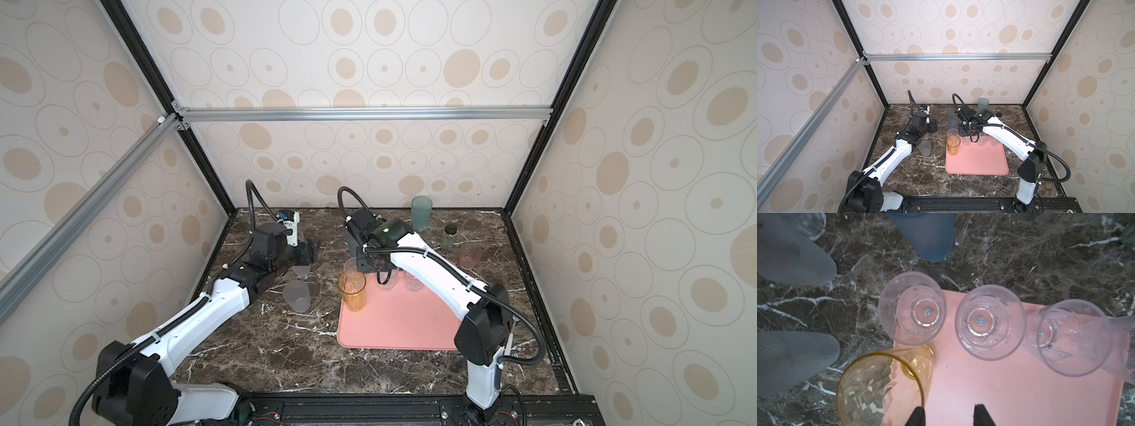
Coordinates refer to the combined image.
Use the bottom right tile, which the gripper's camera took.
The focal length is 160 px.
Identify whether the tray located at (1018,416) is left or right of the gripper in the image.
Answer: Right.
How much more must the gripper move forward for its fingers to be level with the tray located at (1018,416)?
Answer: 11.6 centimetres.
